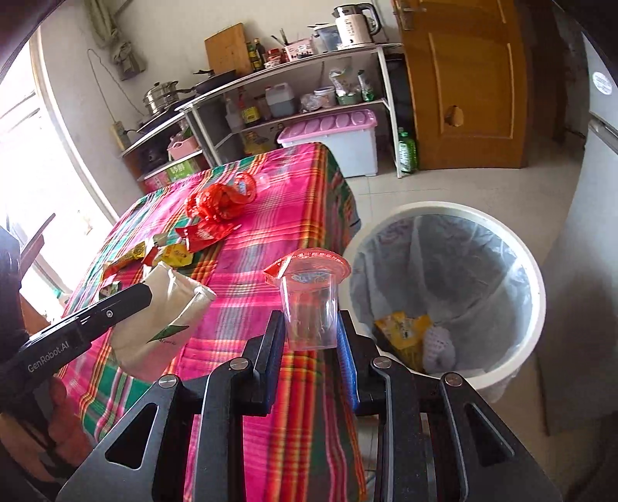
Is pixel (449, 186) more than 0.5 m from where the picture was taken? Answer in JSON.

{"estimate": true}

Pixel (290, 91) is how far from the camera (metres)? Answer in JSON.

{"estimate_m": 1.163}

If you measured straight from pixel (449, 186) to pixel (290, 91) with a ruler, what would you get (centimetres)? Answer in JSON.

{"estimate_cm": 105.3}

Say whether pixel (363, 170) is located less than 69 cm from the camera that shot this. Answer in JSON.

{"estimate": false}

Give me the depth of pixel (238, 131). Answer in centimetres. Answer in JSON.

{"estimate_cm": 136.0}

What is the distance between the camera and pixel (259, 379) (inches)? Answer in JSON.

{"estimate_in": 2.9}

